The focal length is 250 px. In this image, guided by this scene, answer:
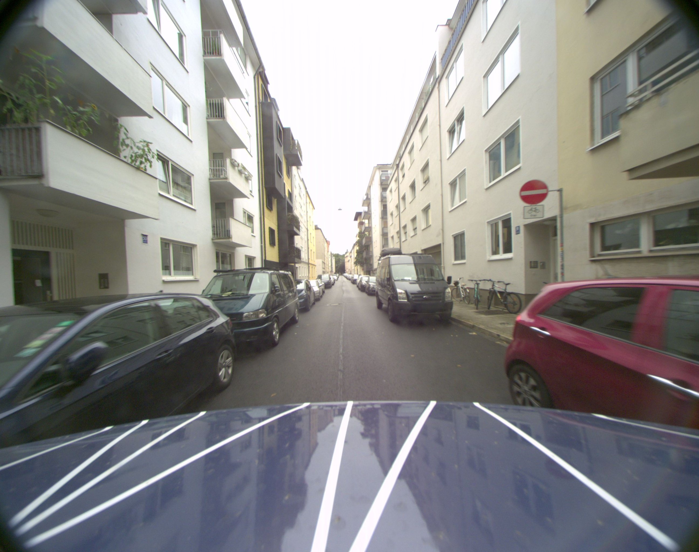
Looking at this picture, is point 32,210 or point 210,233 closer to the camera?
point 32,210

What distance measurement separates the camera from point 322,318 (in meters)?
10.0

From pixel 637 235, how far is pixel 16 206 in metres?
11.4

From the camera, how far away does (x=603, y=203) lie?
15.9 ft

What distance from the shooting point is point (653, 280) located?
4.12 metres

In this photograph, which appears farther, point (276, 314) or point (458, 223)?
point (458, 223)

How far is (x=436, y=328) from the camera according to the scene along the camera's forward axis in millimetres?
7480

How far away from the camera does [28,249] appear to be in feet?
17.8

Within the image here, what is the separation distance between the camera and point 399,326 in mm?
7967

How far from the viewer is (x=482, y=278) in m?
9.85

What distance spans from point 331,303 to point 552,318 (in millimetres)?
13246

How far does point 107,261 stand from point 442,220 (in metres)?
13.9

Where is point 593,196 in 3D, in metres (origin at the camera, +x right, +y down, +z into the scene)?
(5.01, -1.70, 5.06)

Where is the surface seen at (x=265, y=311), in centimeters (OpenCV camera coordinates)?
(-185, 71, 533)

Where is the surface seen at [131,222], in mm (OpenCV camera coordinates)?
(-5451, -1400, 6099)

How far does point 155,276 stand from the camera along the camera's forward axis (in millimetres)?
7446

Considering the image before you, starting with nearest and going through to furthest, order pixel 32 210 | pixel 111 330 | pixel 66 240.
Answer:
pixel 111 330 < pixel 32 210 < pixel 66 240

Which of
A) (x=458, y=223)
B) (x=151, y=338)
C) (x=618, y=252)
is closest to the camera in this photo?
(x=151, y=338)

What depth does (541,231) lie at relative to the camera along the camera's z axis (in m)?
7.39

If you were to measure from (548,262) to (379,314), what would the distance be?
6.04 metres

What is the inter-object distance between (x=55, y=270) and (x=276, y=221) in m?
16.4

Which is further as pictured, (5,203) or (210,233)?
(210,233)

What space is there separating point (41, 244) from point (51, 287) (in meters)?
1.00
